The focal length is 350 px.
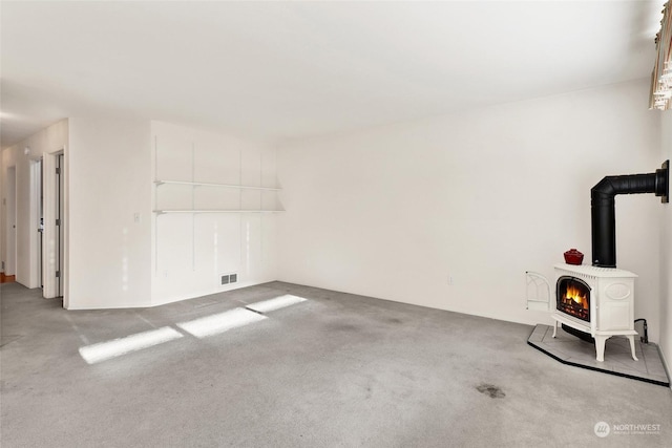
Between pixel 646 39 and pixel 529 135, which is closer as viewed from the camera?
pixel 646 39

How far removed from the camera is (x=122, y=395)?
2.43 meters

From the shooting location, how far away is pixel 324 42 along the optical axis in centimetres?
267

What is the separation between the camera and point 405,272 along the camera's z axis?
4.96 meters

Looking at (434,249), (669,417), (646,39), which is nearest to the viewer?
(669,417)

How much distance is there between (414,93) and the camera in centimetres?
382

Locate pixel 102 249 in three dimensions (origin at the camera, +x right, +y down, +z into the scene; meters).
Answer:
(-3.16, 0.34, 4.70)

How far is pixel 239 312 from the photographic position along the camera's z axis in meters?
4.48

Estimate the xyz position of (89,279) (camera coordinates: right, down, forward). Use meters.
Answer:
(-3.29, 0.74, 4.64)

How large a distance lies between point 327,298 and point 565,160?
3525 millimetres

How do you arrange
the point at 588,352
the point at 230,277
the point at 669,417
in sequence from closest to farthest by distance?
the point at 669,417, the point at 588,352, the point at 230,277

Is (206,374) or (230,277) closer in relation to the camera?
(206,374)

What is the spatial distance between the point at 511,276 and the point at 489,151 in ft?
5.00

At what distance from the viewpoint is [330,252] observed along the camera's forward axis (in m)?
5.84

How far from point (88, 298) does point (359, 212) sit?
3939 millimetres

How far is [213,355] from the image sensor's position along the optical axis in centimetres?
312

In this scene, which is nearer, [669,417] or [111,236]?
[669,417]

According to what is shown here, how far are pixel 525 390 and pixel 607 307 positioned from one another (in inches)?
42.7

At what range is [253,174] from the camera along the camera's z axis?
20.5 ft

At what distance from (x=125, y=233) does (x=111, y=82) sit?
2149 mm

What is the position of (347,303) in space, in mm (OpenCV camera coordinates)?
(158, 1142, 4969)

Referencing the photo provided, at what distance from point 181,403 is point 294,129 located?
13.5ft

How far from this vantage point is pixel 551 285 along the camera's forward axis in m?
3.83
